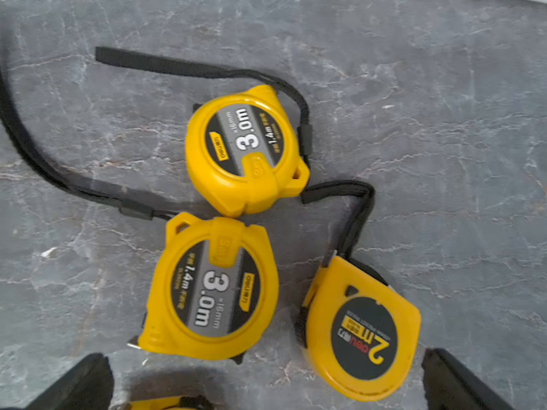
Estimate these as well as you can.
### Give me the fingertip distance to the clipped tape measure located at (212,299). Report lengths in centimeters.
Estimated at 5.6 cm.

